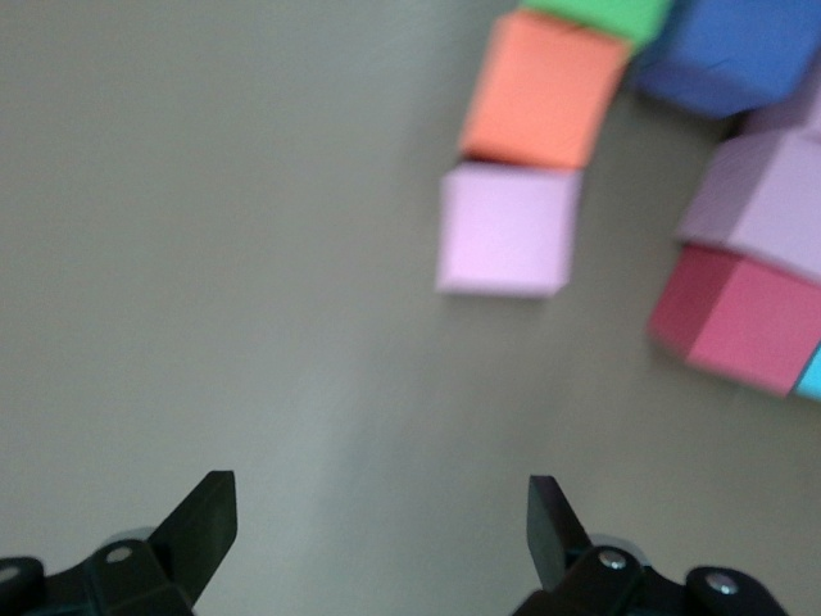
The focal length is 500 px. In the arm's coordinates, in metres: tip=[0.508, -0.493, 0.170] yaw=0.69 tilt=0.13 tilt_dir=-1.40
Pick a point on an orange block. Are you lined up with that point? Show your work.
Orange block: at (552, 73)
Spot straight below the gripper: (416, 352)
Gap right in the picture ≈ 0.073 m
Gap up in the picture ≈ 0.158 m
Picture right, in the arm's axes = (cos(yaw), sin(yaw)) = (cos(0.69), sin(0.69)) = (0.771, 0.637)
Picture up, in the arm's axes = (-sin(yaw), cos(yaw)) = (-0.637, 0.771)
Move = gap right * picture right + gap up * picture up = 0.073 * (0.771, 0.637) + 0.158 * (-0.637, 0.771) = (-0.044, 0.168) m
New position = tip + move = (0.508, -0.493) + (-0.044, 0.168) = (0.464, -0.325) m
Distance to move = sqrt((-0.044)^2 + 0.168^2) = 0.174 m
Lined up (within 0.02 m)? 0.174 >= 0.02, so no
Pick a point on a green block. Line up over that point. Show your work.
Green block: at (634, 19)
Spot straight below the gripper: (416, 352)
Gap right in the picture ≈ 0.111 m
Gap up in the picture ≈ 0.180 m
Picture right, in the arm's axes = (cos(yaw), sin(yaw)) = (cos(0.69), sin(0.69)) = (0.771, 0.637)
Picture up, in the arm's axes = (-sin(yaw), cos(yaw)) = (-0.637, 0.771)
Move = gap right * picture right + gap up * picture up = 0.111 * (0.771, 0.637) + 0.180 * (-0.637, 0.771) = (-0.029, 0.209) m
New position = tip + move = (0.508, -0.493) + (-0.029, 0.209) = (0.479, -0.284) m
Distance to move = sqrt((-0.029)^2 + 0.209^2) = 0.211 m
Lined up before the move (within 0.02 m)? 0.211 >= 0.02, so no
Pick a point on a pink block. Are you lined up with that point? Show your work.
Pink block: at (742, 320)
Spot straight below the gripper: (416, 352)
Gap right in the picture ≈ 0.177 m
Gap up in the picture ≈ 0.034 m
Picture right, in the arm's axes = (cos(yaw), sin(yaw)) = (cos(0.69), sin(0.69)) = (0.771, 0.637)
Picture up, in the arm's axes = (-sin(yaw), cos(yaw)) = (-0.637, 0.771)
Move = gap right * picture right + gap up * picture up = 0.177 * (0.771, 0.637) + 0.034 * (-0.637, 0.771) = (0.115, 0.139) m
New position = tip + move = (0.508, -0.493) + (0.115, 0.139) = (0.623, -0.354) m
Distance to move = sqrt(0.115^2 + 0.139^2) = 0.180 m
Lined up (within 0.02 m)? 0.180 >= 0.02, so no
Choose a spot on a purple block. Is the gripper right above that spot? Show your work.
Purple block: at (757, 205)
Spot straight below the gripper: (416, 352)
Gap right in the picture ≈ 0.178 m
Gap up in the picture ≈ 0.093 m
Picture right, in the arm's axes = (cos(yaw), sin(yaw)) = (cos(0.69), sin(0.69)) = (0.771, 0.637)
Picture up, in the arm's axes = (-sin(yaw), cos(yaw)) = (-0.637, 0.771)
Move = gap right * picture right + gap up * picture up = 0.178 * (0.771, 0.637) + 0.093 * (-0.637, 0.771) = (0.078, 0.185) m
New position = tip + move = (0.508, -0.493) + (0.078, 0.185) = (0.586, -0.308) m
Distance to move = sqrt(0.078^2 + 0.185^2) = 0.201 m
Lined up (within 0.02 m)? 0.201 >= 0.02, so no
